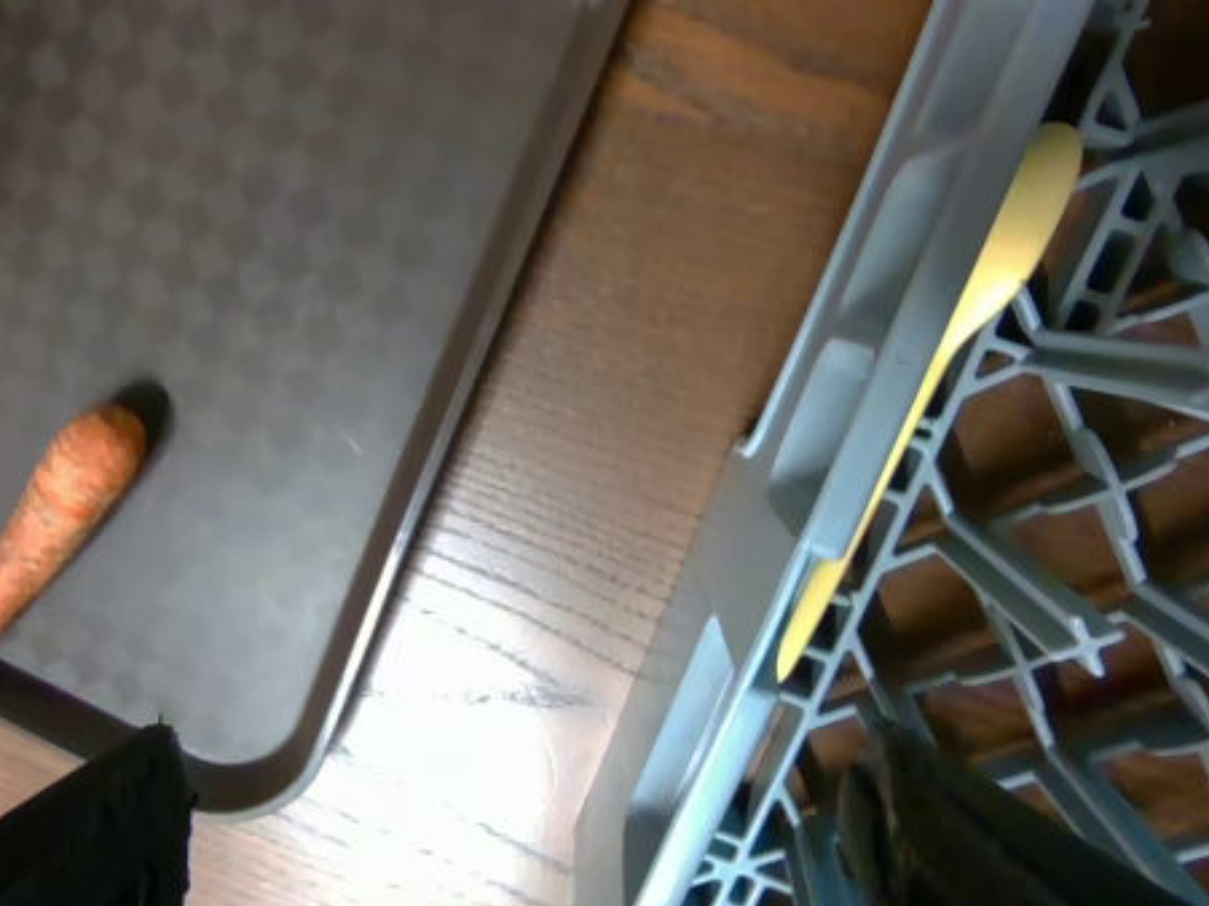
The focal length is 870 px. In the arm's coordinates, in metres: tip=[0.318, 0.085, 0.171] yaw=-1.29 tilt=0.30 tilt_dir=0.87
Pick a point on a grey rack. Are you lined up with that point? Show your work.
Grey rack: at (668, 896)
Spot straight below the gripper: (605, 487)
Offset right in the picture ≈ 0.022 m
Offset up in the picture ≈ -0.070 m
Picture right, in the arm's axes = (cos(yaw), sin(yaw)) = (cos(-1.29), sin(-1.29)) = (0.277, -0.961)
Picture up, in the arm's axes = (-sin(yaw), cos(yaw)) = (0.961, 0.277)
Move = offset right × picture right + offset up × picture up = 0.022 × (0.277, -0.961) + (-0.070) × (0.961, 0.277) = (-0.061, -0.041) m
Target = tip + move = (0.318, 0.085) + (-0.061, -0.041) = (0.257, 0.044) m
Distance to move = √((-0.061)² + (-0.041)²) = 0.073 m
Lined up (within 0.02 m)? 0.073 ≥ 0.02, so no
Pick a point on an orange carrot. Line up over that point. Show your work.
Orange carrot: at (92, 459)
Spot straight below the gripper: (605, 487)
Offset right in the picture ≈ -0.158 m
Offset up in the picture ≈ 0.007 m
Picture right, in the arm's axes = (cos(yaw), sin(yaw)) = (cos(-1.29), sin(-1.29)) = (0.277, -0.961)
Picture up, in the arm's axes = (-sin(yaw), cos(yaw)) = (0.961, 0.277)
Move = offset right × picture right + offset up × picture up = -0.158 × (0.277, -0.961) + 0.007 × (0.961, 0.277) = (-0.037, 0.154) m
Target = tip + move = (0.318, 0.085) + (-0.037, 0.154) = (0.281, 0.239) m
Distance to move = √((-0.037)² + 0.154²) = 0.158 m
Lined up already (within 0.02 m)? 0.158 ≥ 0.02, so no
